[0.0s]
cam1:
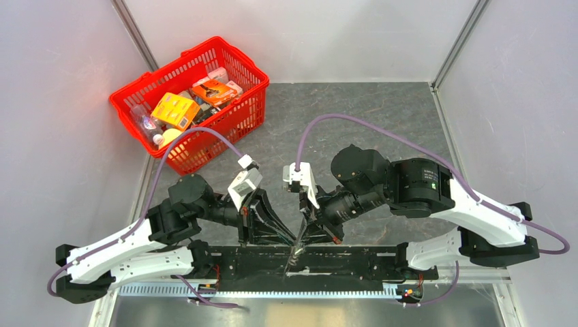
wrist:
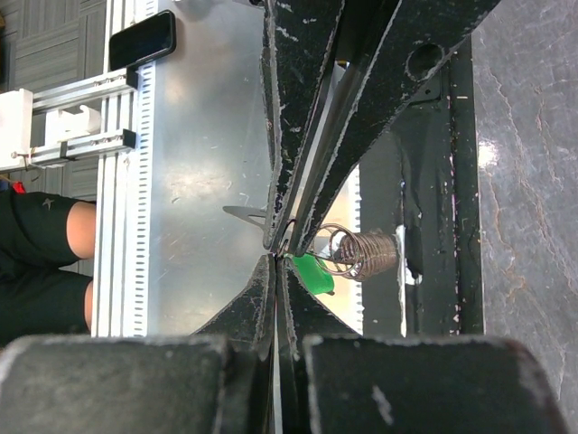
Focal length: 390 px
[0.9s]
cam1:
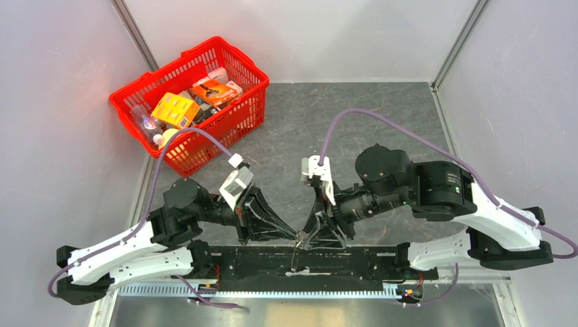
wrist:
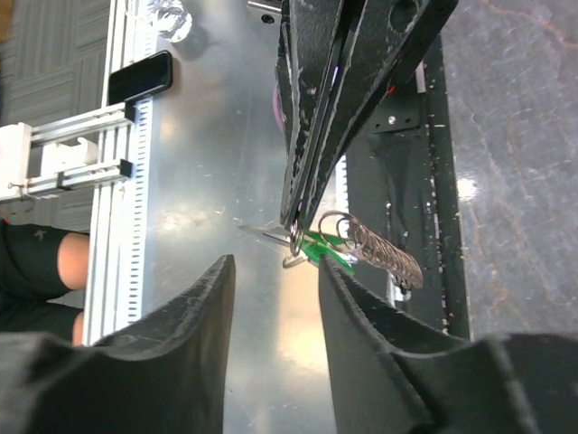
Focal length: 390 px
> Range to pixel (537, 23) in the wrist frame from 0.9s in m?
0.494 m
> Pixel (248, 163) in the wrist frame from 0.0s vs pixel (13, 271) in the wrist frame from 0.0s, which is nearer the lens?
Pixel (248, 163) in the wrist frame from 0.0s
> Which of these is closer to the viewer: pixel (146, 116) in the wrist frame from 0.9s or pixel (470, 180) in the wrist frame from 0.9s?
Pixel (470, 180) in the wrist frame from 0.9s
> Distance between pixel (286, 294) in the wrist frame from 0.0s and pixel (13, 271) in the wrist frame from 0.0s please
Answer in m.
0.984 m
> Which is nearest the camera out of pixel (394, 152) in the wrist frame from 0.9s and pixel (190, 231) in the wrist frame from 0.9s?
Pixel (394, 152) in the wrist frame from 0.9s
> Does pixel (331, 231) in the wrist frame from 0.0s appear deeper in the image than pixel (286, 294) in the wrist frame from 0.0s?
Yes
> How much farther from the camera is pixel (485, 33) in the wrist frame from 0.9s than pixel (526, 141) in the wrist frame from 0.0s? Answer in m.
0.073 m
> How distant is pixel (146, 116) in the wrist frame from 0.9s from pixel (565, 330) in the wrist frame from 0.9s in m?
0.700 m
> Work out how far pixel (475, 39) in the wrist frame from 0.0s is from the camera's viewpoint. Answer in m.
0.472 m
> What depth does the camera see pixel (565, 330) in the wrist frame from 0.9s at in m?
0.428 m
